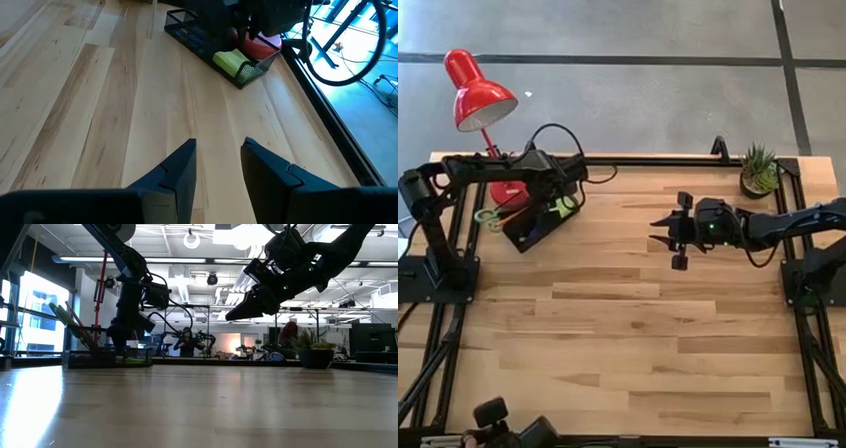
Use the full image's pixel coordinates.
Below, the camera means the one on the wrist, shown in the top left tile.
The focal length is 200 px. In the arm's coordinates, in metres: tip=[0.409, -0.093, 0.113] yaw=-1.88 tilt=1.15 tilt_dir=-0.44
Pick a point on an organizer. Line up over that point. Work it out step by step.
Organizer: at (193, 37)
Where the gripper would land: (178, 217)
Error right in the image ≈ -0.005 m (measured in the arm's xy plane; from this camera angle, the point appears right of the landing spot)
Error up in the image ≈ 0.310 m
Image right, in the arm's axes = (cos(yaw), sin(yaw)) = (cos(-1.88), sin(-1.88)) = (-0.304, -0.953)
Image up, in the arm's axes = (-sin(yaw), cos(yaw)) = (0.953, -0.304)
Move = error right · image right + error up · image up = -0.005 · (-0.304, -0.953) + 0.310 · (0.953, -0.304) = (0.297, -0.089) m
Goal = tip + move = (0.409, -0.093) + (0.297, -0.089) = (0.706, -0.182) m
Length of the move = √(0.297² + (-0.089)²) = 0.310 m
Lined up already (within 0.02 m)? 0.310 ≥ 0.02, so no
